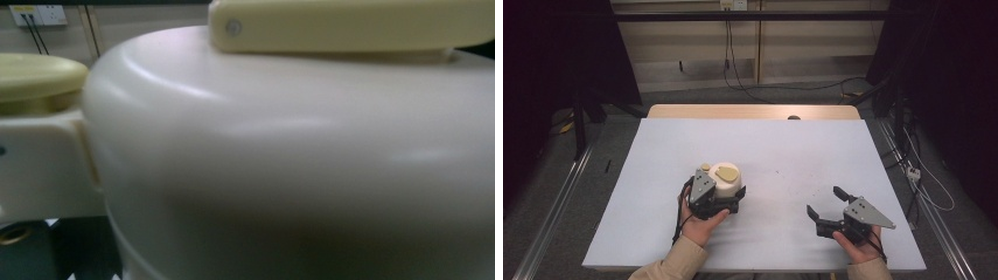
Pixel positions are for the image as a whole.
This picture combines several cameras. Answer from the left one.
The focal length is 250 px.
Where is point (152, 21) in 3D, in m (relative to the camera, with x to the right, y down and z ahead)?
(-0.509, -0.634, 1.343)

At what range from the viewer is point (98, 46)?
124.1cm

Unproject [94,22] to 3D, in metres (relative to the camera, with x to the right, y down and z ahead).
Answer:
(-0.723, -0.557, 1.190)

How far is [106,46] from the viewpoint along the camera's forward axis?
1270mm

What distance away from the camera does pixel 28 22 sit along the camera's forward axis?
3.359 feet

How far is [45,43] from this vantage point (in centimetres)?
109.5

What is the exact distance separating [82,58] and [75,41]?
0.270ft

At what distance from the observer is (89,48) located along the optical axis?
3.997ft

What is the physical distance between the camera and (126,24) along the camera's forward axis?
128.0 cm

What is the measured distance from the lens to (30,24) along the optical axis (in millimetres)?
1032

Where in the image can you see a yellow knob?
(35, 74)

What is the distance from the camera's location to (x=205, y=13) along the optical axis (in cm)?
147.0

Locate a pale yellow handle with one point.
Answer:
(350, 22)
